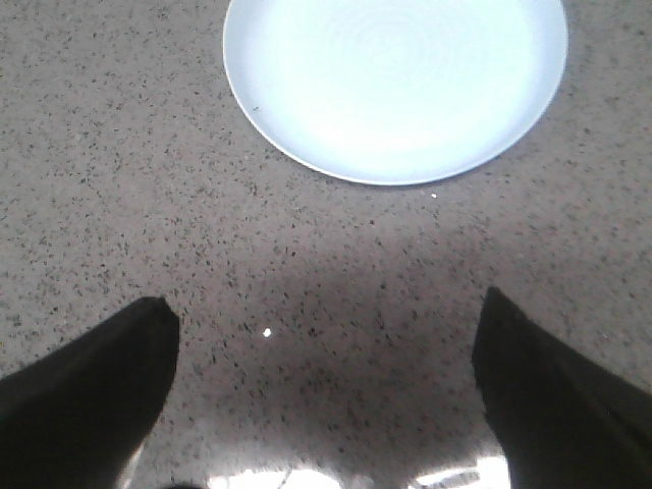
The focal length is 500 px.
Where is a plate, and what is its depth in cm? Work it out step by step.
Position in the image: (379, 92)
Endpoints: (233, 92), (554, 92)
Span in pixels = 554 - 233 = 321 px
Real span ≈ 16.8 cm
Depth = focal length * real span / span in pixels = 500 * 16.8 / 321 = 26.2 cm
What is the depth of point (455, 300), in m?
0.243
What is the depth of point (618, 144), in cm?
26.4
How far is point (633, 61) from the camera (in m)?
0.281
